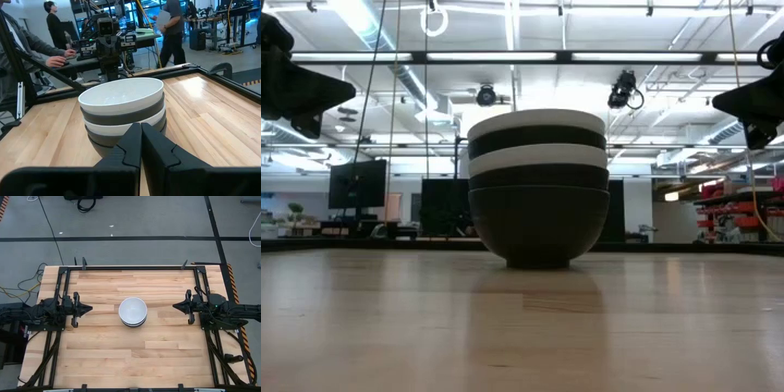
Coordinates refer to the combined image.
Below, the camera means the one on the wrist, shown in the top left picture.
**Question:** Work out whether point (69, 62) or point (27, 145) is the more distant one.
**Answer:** point (69, 62)

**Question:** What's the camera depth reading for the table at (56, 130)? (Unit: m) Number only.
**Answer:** 0.514

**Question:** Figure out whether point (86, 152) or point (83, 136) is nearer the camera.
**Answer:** point (86, 152)

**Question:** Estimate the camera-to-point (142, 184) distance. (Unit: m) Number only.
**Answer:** 0.291

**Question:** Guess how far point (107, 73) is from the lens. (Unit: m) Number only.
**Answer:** 0.728

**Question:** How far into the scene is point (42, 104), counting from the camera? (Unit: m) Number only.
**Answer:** 0.750

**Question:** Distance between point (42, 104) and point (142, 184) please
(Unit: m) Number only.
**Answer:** 0.622

